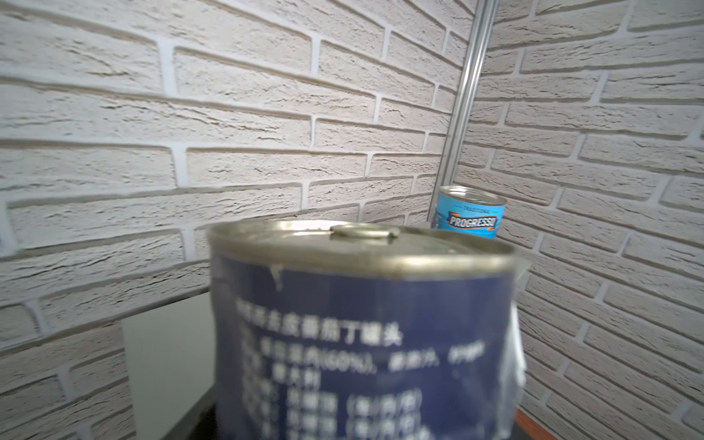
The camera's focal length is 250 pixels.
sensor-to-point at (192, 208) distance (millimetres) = 311
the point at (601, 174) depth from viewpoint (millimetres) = 449
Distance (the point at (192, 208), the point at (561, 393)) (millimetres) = 805
